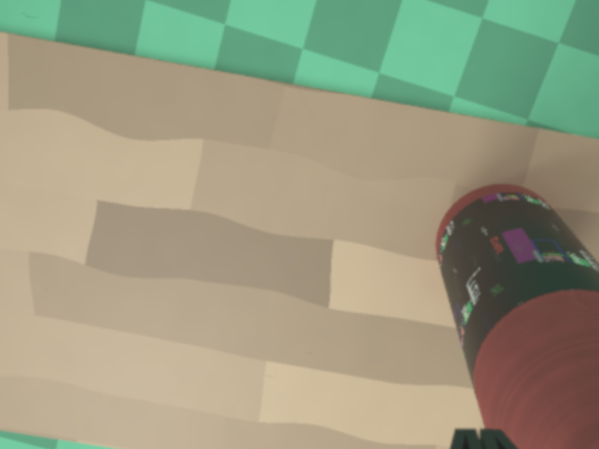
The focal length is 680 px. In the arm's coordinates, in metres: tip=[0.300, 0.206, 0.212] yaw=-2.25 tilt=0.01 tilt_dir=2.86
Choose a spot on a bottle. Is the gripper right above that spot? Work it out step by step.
Bottle: at (572, 371)
Going straight down, the gripper lands at: (398, 134)
Gap right in the picture: about 0.043 m
Gap up in the picture: about -0.036 m
Picture right, in the arm's axes = (cos(yaw), sin(yaw)) = (cos(-2.25), sin(-2.25)) = (-0.628, -0.778)
Picture up, in the arm's axes = (-sin(yaw), cos(yaw)) = (0.778, -0.628)
Move = gap right * picture right + gap up * picture up = 0.043 * (-0.628, -0.778) + (-0.036) * (0.778, -0.628) = (-0.055, -0.011) m
New position = tip + move = (0.300, 0.206) + (-0.055, -0.011) = (0.245, 0.195) m
Distance to move = sqrt((-0.055)^2 + (-0.011)^2) = 0.056 m
Lined up (within 0.02 m)? 0.056 >= 0.02, so no
